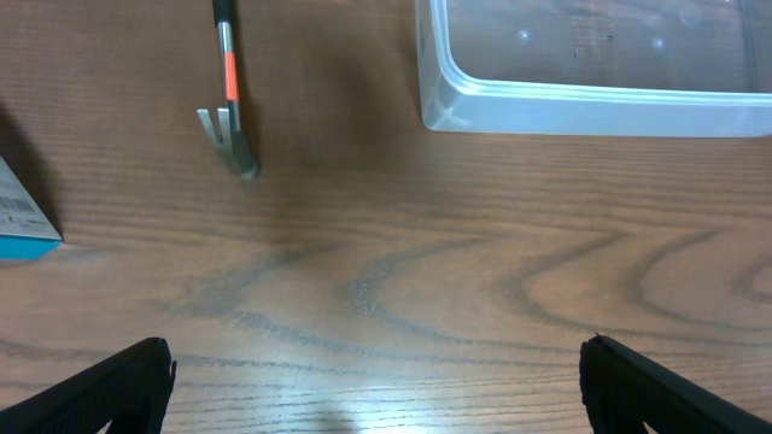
Q: If a spotlight crossed the photo starting at the left edge, would it light the box at x=30, y=239 before or after lighting the centre?
A: after
B: before
A: B
Q: Viewed in portrait after a clockwise quarter-turn, does the box at x=30, y=239 lie toward the bottom or top?
A: top
B: bottom
A: A
